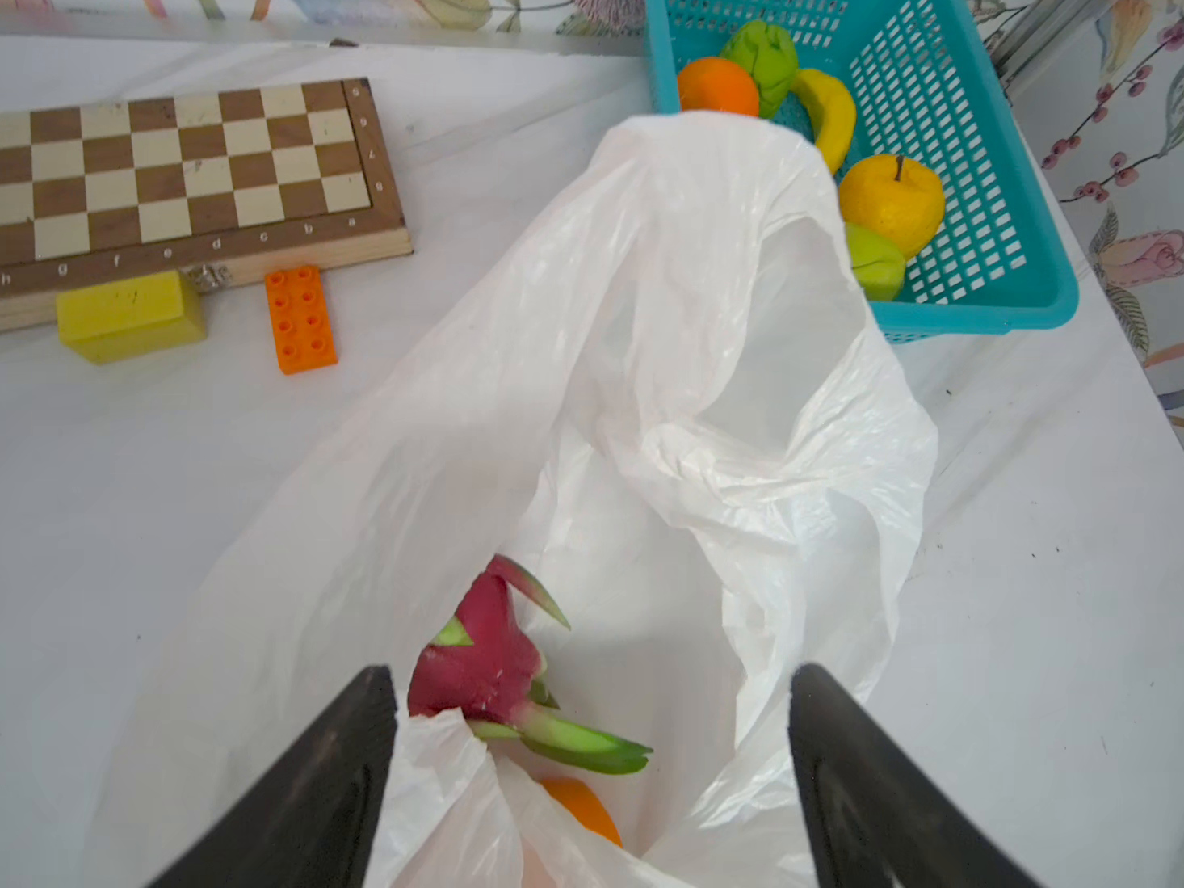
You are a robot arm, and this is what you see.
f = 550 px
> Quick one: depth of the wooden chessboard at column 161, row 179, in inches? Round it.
13 inches
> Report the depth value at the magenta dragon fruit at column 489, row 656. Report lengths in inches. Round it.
10 inches
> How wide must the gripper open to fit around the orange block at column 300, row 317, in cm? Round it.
3 centimetres
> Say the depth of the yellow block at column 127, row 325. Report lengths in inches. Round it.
12 inches
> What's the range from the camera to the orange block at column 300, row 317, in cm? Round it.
34 centimetres
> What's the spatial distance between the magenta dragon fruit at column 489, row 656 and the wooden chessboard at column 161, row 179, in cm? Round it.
33 centimetres
